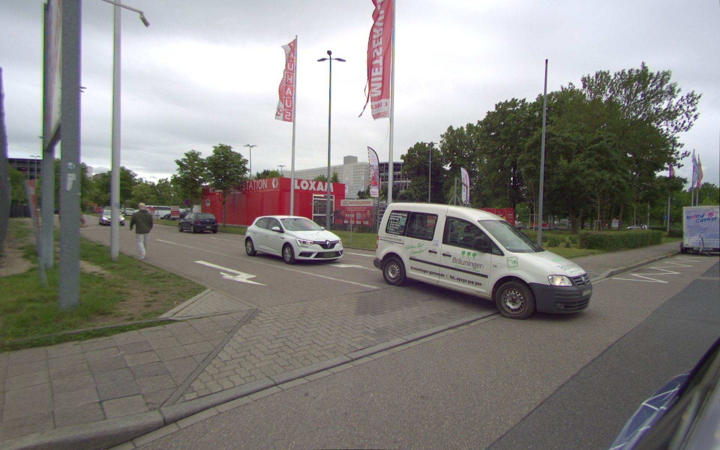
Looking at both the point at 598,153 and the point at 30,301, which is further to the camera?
the point at 598,153

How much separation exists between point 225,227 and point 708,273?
29.2 meters

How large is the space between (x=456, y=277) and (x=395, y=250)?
5.16 ft

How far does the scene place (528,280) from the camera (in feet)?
19.9

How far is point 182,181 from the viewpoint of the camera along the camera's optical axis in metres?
34.1

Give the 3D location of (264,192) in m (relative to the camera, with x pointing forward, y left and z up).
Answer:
(27.32, 6.63, 1.98)

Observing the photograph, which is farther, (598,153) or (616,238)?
(598,153)

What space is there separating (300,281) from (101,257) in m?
6.29

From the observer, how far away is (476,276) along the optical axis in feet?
22.1

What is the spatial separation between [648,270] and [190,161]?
112 feet

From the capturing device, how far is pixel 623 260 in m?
15.0

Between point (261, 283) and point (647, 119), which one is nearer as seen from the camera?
point (261, 283)

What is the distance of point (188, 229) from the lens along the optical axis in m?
26.2

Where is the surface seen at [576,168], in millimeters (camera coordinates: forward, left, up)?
(35744, -21274, 4855)

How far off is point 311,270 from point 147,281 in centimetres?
402

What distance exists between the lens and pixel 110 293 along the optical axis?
605cm

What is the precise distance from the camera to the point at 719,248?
19157mm

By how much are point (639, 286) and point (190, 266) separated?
39.3 ft

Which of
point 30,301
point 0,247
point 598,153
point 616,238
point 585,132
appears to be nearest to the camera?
point 30,301

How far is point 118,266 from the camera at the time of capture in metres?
9.07

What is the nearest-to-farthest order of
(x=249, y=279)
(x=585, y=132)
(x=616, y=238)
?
(x=249, y=279) → (x=616, y=238) → (x=585, y=132)

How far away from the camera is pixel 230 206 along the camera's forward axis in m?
31.5

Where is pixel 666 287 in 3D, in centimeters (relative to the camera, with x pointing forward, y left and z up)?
(911, -762, -156)
